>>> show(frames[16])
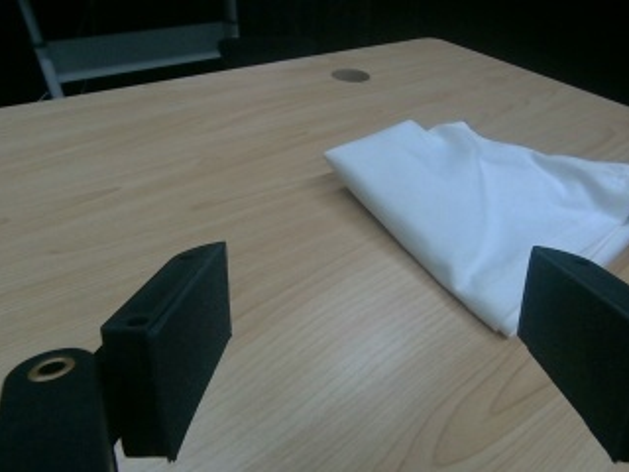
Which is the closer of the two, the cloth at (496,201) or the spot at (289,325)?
The spot at (289,325)
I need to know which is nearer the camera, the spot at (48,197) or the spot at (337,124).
The spot at (48,197)
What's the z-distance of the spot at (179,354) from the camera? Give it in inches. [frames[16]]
2.9 inches
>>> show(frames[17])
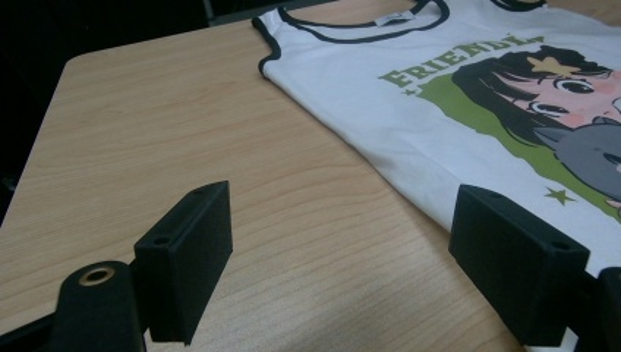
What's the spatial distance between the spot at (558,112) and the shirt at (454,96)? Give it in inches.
2.6 inches
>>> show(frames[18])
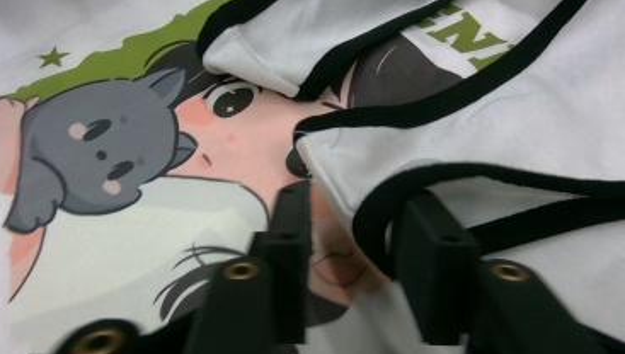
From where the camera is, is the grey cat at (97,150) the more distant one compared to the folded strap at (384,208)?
Yes
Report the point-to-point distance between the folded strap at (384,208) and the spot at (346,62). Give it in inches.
3.4 inches
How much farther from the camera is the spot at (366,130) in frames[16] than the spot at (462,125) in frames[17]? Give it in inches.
8.5 inches
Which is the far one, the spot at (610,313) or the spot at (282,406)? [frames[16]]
The spot at (282,406)
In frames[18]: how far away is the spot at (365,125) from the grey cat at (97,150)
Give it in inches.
4.1 inches
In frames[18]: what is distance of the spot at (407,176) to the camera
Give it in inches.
3.4 inches
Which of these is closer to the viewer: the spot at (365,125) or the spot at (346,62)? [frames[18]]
The spot at (365,125)
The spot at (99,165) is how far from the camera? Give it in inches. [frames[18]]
5.5 inches
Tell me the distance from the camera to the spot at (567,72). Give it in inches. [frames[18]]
5.5 inches
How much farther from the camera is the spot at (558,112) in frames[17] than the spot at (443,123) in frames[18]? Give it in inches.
3.6 inches
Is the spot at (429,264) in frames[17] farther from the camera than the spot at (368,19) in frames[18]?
No
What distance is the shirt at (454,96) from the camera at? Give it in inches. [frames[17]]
9.3 inches
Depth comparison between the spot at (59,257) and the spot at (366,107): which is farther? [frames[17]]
The spot at (366,107)
